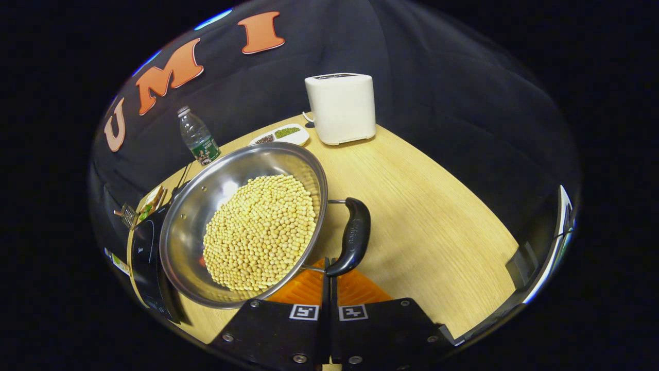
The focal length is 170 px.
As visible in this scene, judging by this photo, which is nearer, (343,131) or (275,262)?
(275,262)

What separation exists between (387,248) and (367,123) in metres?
0.24

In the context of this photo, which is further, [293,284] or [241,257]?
[241,257]

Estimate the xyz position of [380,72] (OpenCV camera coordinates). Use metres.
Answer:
(0.212, -0.554, 0.499)

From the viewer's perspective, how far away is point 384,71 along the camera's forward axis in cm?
49.3

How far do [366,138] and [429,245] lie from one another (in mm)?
241

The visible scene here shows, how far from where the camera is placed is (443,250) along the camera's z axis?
13.9cm

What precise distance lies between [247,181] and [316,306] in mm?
253

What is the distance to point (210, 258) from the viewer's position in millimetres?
164

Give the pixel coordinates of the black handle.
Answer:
[351,236]

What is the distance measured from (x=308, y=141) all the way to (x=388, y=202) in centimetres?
24.6

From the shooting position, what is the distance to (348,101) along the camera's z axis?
23.8 cm

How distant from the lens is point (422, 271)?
0.13 metres

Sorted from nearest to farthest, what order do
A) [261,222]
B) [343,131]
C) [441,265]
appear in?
1. [441,265]
2. [261,222]
3. [343,131]

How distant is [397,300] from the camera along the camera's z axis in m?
0.06

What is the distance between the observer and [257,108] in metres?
0.51

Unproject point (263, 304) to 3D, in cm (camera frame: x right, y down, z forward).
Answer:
(-3.5, 6.8, 6.1)

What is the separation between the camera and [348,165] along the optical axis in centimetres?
27.0
